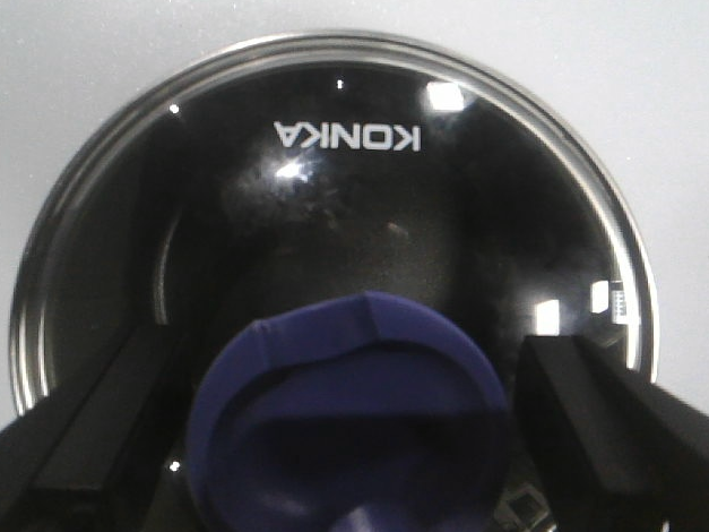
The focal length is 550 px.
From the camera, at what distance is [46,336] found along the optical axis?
0.494 ft

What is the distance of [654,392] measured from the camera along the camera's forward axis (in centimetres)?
8.5

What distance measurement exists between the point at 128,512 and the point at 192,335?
10.0 cm

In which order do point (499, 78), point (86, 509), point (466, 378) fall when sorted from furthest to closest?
1. point (499, 78)
2. point (466, 378)
3. point (86, 509)

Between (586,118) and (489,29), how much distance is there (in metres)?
0.06

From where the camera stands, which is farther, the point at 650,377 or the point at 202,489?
the point at 650,377

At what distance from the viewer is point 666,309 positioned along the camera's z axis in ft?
0.82

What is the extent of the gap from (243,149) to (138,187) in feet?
0.10

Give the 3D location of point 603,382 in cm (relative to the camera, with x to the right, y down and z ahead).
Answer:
(4.1, 1.9, 9.2)

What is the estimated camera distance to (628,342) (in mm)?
158

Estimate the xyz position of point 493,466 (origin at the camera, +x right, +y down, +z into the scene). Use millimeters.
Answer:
(25, 36, 103)

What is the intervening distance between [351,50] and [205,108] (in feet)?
0.14

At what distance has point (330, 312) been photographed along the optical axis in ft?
0.30

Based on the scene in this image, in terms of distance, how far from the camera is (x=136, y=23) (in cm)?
22.1

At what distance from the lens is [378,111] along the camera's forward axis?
158 mm

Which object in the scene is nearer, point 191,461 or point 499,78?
point 191,461

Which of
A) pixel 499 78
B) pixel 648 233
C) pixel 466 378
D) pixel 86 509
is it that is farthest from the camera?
pixel 648 233

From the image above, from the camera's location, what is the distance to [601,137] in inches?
9.31

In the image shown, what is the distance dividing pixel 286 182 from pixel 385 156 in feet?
0.10

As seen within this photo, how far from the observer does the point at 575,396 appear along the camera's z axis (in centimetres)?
9.1

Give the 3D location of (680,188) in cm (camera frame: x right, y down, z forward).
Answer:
(14.2, -3.4, 24.2)

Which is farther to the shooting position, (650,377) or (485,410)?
(650,377)

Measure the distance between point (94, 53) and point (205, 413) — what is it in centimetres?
18.6
